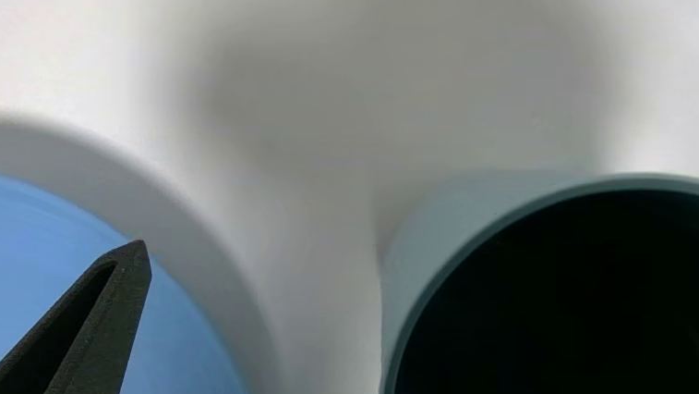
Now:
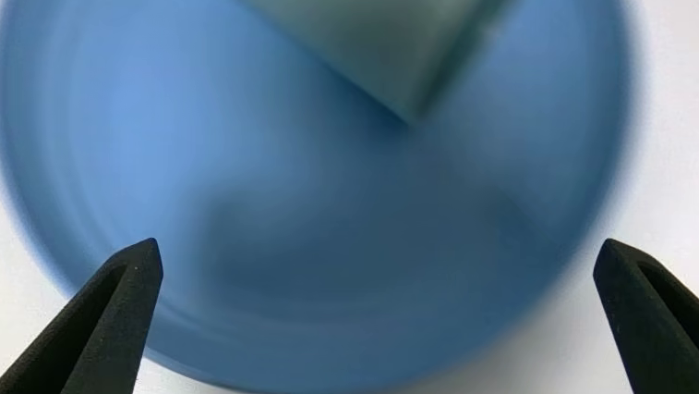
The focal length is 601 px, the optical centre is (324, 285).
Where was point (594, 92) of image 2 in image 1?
out of view
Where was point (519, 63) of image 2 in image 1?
[197, 371]
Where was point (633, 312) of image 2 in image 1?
on the gripper
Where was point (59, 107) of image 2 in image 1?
out of view
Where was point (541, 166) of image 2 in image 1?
out of view
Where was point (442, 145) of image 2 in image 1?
out of view
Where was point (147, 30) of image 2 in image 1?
out of view
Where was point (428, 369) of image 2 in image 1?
out of view
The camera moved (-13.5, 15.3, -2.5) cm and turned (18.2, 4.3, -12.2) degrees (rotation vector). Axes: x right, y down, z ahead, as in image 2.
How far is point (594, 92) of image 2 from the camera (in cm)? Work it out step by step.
Same point in image 1: out of view, so can't triangulate
Estimated depth ≈ 18.9 cm
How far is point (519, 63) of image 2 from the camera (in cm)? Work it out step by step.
Same point in image 1: (197, 371)
Lens distortion: small
With the camera's turn undone = (197, 371) rotated by (-18.2, -4.3, 12.2) degrees = (95, 546)
Shift in y = 546 - 63 = 483 px
Pixels from centre = 546 - 285 = 261 px
Depth = (focal length × move down - pixels from centre × move ahead) / shift = (601 × 15.3 - 261 × (-2.5)) / 483 = (9195.3 - (-652.5)) / 483 = 9847.8 / 483 = 20.4 cm
